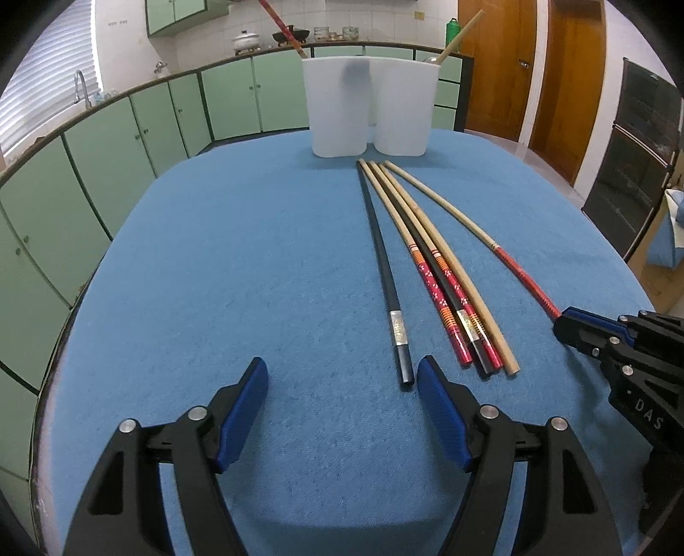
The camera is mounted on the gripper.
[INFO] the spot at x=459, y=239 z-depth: 18.0 cm
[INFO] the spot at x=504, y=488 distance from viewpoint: 4.0 cm
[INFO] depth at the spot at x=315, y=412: 10.8 cm
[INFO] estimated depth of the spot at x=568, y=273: 15.9 cm
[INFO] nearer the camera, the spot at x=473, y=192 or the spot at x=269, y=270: The spot at x=269, y=270
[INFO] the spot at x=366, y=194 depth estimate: 21.6 cm
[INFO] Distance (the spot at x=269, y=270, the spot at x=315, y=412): 9.4 cm
